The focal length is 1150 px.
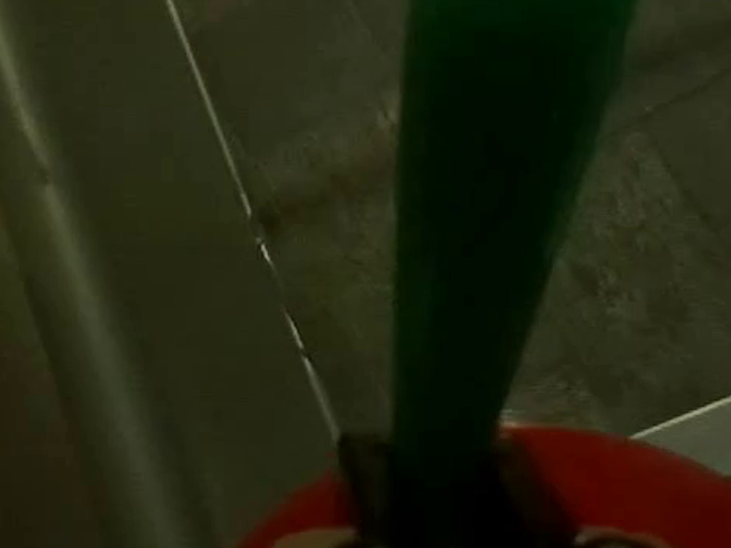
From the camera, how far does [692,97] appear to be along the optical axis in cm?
107.8

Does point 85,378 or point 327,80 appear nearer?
point 85,378

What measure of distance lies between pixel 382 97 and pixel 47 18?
81.3cm

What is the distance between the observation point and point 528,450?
163 mm

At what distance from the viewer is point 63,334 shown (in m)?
0.271

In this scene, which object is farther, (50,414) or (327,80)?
(327,80)

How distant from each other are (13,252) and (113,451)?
0.058 meters

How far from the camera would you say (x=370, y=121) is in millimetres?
1094

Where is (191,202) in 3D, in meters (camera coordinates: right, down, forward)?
(-0.041, -0.017, 0.271)

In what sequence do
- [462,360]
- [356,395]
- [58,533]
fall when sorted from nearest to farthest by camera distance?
[462,360] < [58,533] < [356,395]

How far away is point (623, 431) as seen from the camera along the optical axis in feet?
3.246

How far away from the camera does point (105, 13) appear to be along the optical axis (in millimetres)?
291

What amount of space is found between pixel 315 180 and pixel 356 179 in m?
0.038

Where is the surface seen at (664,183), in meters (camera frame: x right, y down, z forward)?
(0.258, -0.076, 1.055)

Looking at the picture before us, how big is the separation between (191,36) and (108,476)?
36.60 inches

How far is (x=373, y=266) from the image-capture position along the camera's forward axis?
1.048m

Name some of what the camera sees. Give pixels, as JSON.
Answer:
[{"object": "spoon", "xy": [504, 151]}]

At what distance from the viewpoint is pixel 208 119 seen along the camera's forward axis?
0.272m
